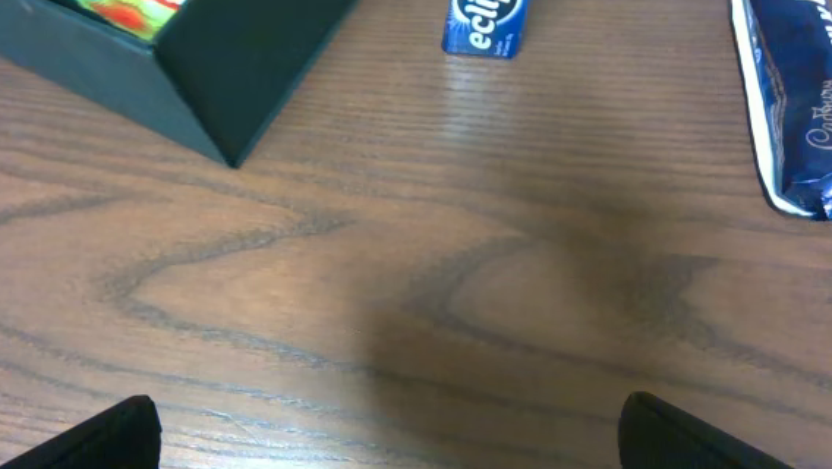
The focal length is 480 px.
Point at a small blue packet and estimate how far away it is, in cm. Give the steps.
Position in the image: (485, 19)
Edges: (447, 21), (522, 27)
Size in the image = √((522 − 447)² + (27 − 21)²) = 75 px
Physical size ≈ 3.5 cm
Depth = focal length × physical size ÷ size in the image = 480 × 3.5 ÷ 75 = 22.4 cm
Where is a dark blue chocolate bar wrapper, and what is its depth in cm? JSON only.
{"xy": [791, 53], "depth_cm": 21.2}
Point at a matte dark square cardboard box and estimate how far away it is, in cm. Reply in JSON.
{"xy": [202, 84], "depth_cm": 18.3}
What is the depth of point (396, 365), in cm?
19.3
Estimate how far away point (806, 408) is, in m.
0.18
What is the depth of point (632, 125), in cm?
22.4
